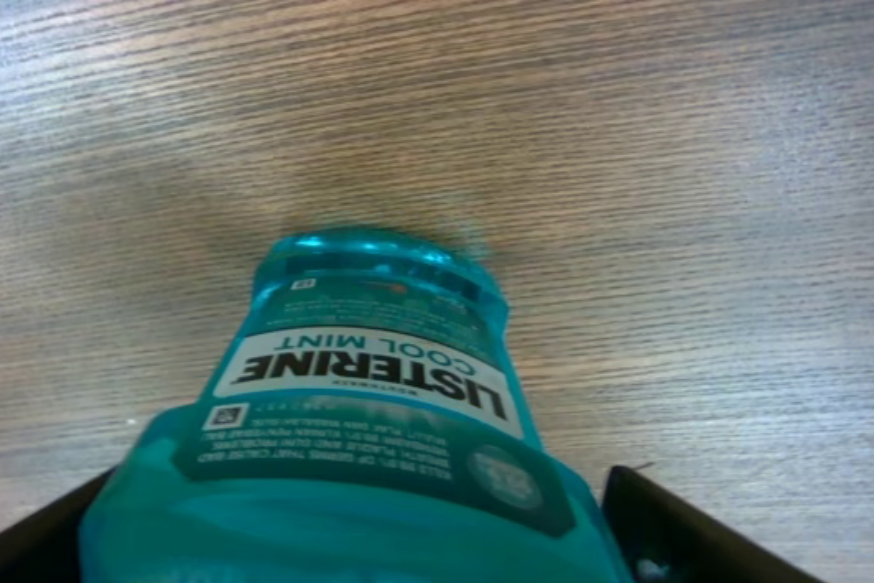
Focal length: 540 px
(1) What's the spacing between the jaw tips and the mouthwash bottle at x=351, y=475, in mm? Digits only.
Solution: 25
